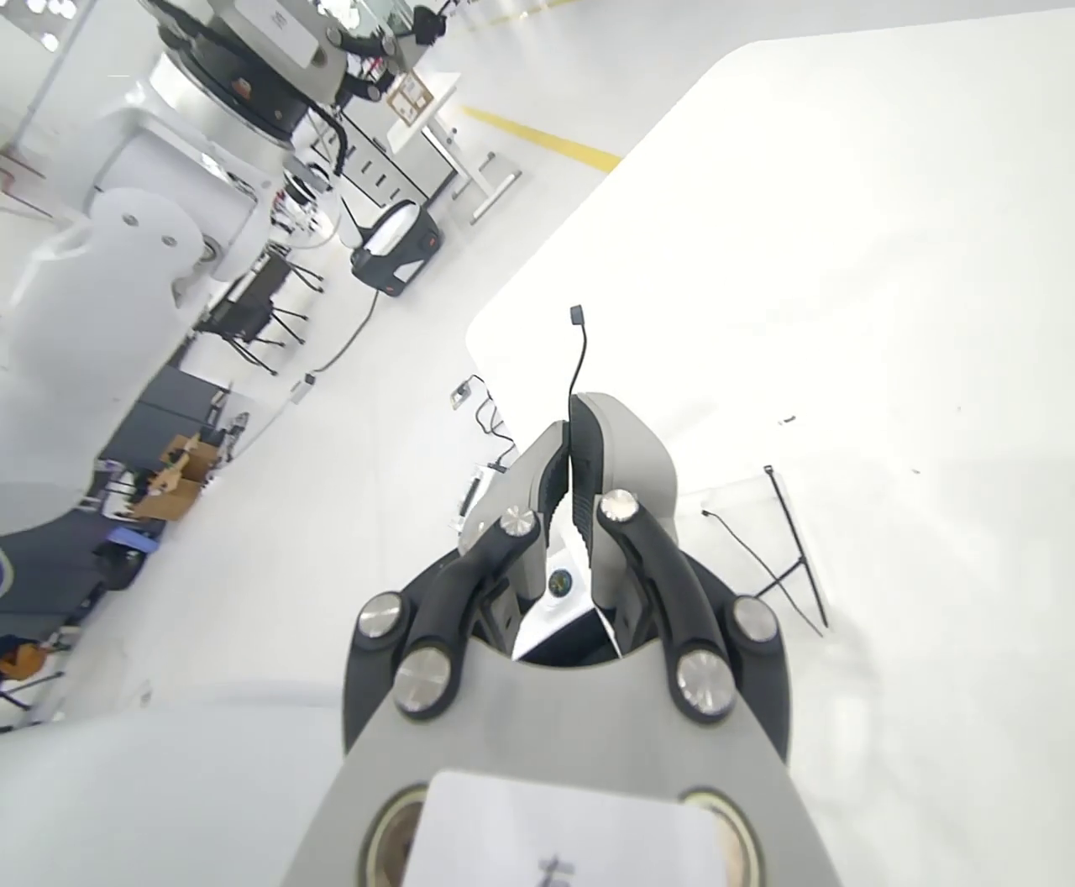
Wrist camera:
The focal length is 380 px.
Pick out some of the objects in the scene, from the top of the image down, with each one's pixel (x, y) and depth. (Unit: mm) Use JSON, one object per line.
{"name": "white side table", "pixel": [442, 86], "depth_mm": 2219}
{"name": "cardboard box", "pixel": [409, 96], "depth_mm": 2177}
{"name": "gray drawer cabinet", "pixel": [419, 173], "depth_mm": 3079}
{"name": "black chair", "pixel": [392, 252], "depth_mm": 2572}
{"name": "black chair", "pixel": [240, 322], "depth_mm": 3837}
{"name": "white power strip", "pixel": [483, 475], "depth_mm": 1357}
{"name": "cardboard box", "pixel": [181, 482], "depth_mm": 3478}

